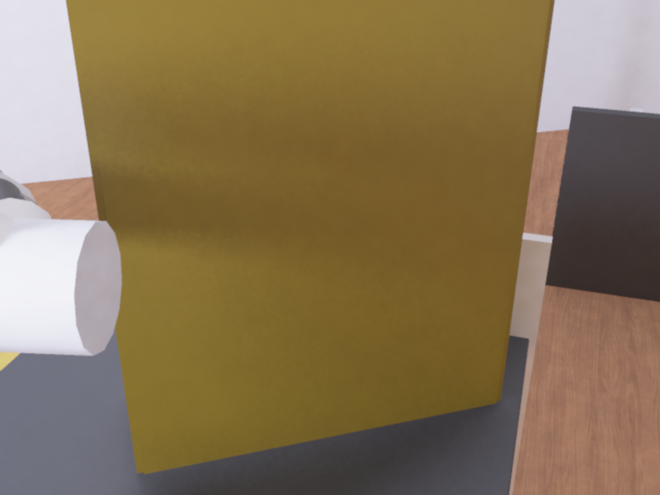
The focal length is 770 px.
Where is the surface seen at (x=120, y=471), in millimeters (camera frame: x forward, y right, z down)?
(894, -243, 260)

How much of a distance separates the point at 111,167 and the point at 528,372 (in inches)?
28.45

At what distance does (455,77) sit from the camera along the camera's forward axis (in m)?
0.78

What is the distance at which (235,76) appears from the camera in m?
0.71

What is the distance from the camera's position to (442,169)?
2.692 feet

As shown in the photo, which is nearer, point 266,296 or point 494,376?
point 266,296

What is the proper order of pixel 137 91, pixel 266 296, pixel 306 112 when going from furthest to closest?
1. pixel 266 296
2. pixel 306 112
3. pixel 137 91

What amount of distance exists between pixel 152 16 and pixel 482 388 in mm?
607

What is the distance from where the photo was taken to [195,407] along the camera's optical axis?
86.8 centimetres

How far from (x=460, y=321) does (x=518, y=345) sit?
236mm

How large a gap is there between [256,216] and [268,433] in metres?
0.29

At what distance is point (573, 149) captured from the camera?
2.37 m

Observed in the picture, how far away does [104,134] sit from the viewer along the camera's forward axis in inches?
27.55

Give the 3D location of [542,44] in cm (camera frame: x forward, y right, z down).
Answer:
(78.7, 21.7, -20.8)

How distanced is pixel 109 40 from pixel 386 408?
1.781 ft

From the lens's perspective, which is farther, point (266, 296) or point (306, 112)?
point (266, 296)

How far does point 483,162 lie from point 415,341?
0.23 metres

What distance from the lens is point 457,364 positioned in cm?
95.4

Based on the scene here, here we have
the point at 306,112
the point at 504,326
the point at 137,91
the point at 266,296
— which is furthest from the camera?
the point at 504,326

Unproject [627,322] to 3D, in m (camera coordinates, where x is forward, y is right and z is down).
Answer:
(2.407, 0.930, 0.233)

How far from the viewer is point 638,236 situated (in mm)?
2430

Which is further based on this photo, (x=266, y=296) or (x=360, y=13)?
(x=266, y=296)

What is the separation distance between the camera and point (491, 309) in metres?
0.93
